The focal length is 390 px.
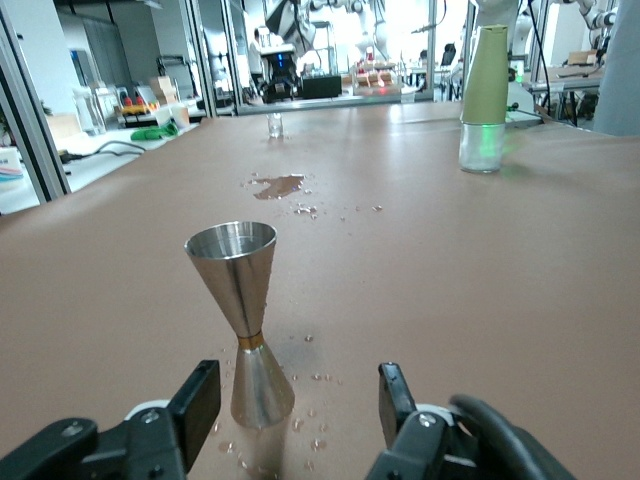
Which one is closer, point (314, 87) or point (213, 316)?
point (213, 316)

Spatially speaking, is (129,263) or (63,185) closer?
(129,263)

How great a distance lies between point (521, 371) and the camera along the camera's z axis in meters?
0.258

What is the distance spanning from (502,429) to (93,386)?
27.7 centimetres

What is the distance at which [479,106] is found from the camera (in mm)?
646

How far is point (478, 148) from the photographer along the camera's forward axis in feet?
2.221

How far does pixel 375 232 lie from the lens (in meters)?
0.485

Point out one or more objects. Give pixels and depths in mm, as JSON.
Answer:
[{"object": "small hourglass steel jigger", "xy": [243, 326], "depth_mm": 217}]

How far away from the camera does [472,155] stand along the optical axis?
0.688 meters

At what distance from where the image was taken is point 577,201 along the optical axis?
0.529 meters

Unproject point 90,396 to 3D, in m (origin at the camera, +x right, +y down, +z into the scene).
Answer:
(-0.161, 0.105, 0.265)

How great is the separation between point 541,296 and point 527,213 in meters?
0.205

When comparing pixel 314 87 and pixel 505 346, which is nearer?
pixel 505 346

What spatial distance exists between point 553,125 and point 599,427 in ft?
3.428

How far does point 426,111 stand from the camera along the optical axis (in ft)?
4.865

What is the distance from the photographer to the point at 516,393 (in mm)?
241

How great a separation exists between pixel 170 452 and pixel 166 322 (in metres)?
0.271

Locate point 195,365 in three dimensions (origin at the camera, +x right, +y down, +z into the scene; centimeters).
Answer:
(-9.5, 9.0, 28.7)
